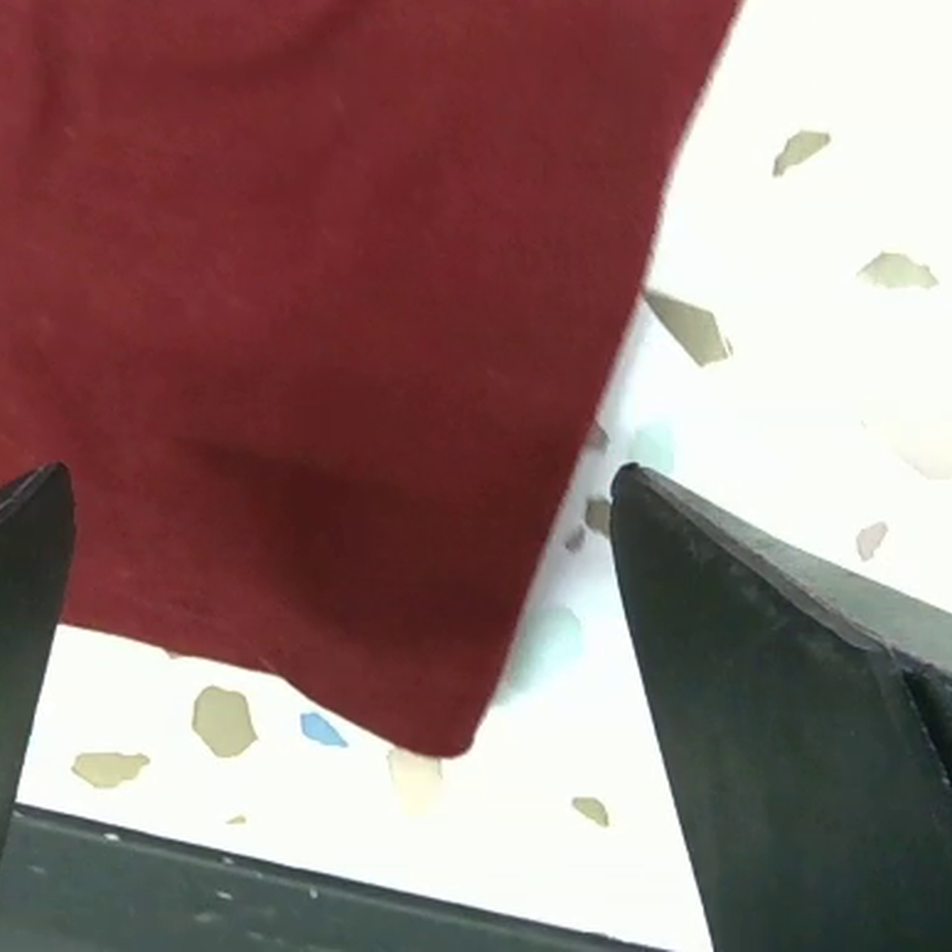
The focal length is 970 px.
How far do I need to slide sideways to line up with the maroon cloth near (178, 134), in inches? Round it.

Roughly 1 in to the left.

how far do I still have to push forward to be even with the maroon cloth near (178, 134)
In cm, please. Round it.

Close to 5 cm.

